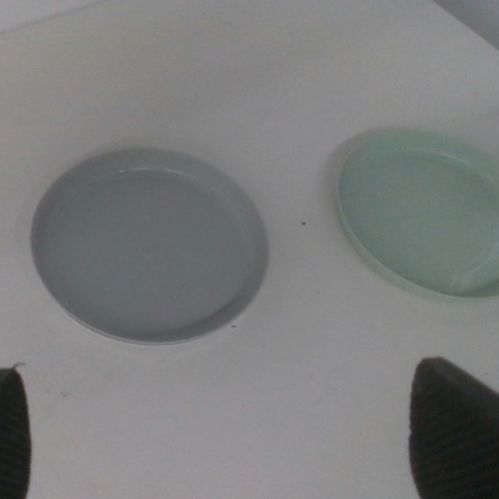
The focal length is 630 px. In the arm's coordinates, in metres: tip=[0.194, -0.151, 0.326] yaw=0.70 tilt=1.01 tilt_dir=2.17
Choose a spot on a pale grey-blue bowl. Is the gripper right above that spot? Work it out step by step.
Pale grey-blue bowl: at (147, 246)
Spot straight below the gripper: below the image
Gap right in the image ≈ -0.001 m
Gap up in the image ≈ 0.253 m
Image right, in the arm's axes = (cos(yaw), sin(yaw)) = (cos(0.70), sin(0.70)) = (0.765, 0.644)
Image up, in the arm's axes = (-sin(yaw), cos(yaw)) = (-0.644, 0.765)
Move = gap right * image right + gap up * image up = -0.001 * (0.765, 0.644) + 0.253 * (-0.644, 0.765) = (-0.164, 0.193) m
Goal = tip + move = (0.194, -0.151) + (-0.164, 0.193) = (0.030, 0.042) m
Length of the move = sqrt((-0.164)^2 + 0.193^2) = 0.253 m
Lined up (within 0.02 m)? 0.253 >= 0.02, so no
